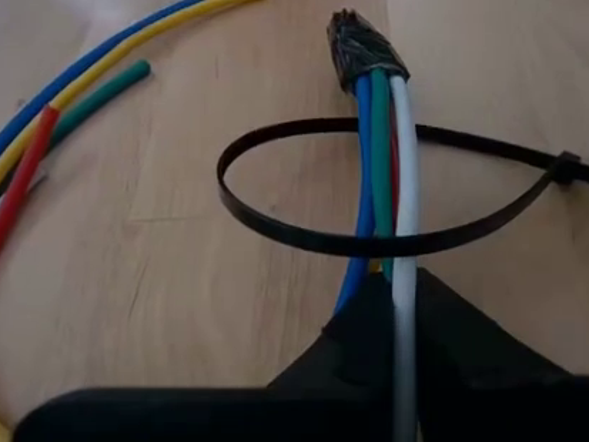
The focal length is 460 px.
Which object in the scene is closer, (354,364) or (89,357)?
(354,364)

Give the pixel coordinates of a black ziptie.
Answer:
[317, 238]

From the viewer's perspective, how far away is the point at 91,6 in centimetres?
22.1

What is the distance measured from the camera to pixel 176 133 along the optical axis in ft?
0.543

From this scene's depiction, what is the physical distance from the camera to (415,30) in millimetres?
168

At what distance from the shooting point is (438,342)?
0.070 meters

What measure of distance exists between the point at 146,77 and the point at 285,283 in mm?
108

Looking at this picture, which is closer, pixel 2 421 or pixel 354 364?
pixel 354 364

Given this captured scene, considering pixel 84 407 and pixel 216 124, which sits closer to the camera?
pixel 84 407

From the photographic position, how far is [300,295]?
123mm

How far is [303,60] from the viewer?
0.172 m

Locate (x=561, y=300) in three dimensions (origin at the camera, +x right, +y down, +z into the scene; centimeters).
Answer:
(6.4, 1.9, 10.4)

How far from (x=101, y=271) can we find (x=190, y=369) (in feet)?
0.143

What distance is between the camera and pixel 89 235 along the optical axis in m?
0.150

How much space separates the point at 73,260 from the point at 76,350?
0.095 ft

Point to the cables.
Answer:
[381,140]

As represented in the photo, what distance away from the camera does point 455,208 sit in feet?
0.411

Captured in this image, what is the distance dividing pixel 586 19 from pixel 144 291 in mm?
174

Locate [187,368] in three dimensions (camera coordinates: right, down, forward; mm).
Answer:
(-26, 37, 119)
